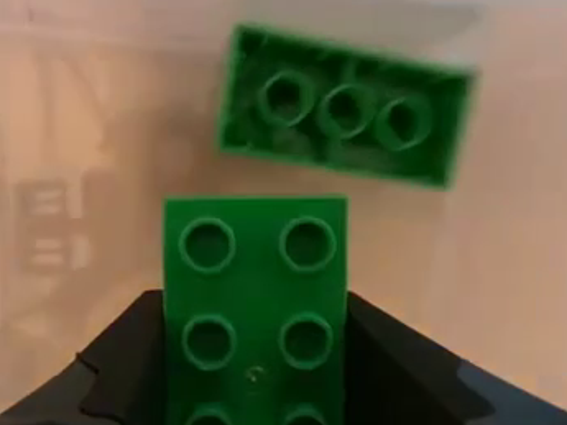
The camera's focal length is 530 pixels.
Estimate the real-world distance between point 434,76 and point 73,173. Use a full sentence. The distance of point 434,76 from point 73,173 is about 10.9 centimetres.
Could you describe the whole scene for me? A dark gripper at the bottom of the view has a green toy brick between its fingers. Another green brick lies beyond it, with its hollow side showing. The background is a blurry, pale pinkish-tan surface.
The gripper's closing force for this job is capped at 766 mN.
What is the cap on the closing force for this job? 766 mN
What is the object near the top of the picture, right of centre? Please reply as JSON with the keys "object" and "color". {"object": "toy building brick", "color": "green"}
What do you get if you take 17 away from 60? 43
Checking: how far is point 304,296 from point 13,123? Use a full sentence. Measured in 3D, the distance from point 304,296 to point 13,123 is 11.3 centimetres.
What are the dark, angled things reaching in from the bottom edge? The gripper's fingers
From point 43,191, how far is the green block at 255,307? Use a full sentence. The direct distance between point 43,191 and the green block at 255,307 works out to 10.0 centimetres.
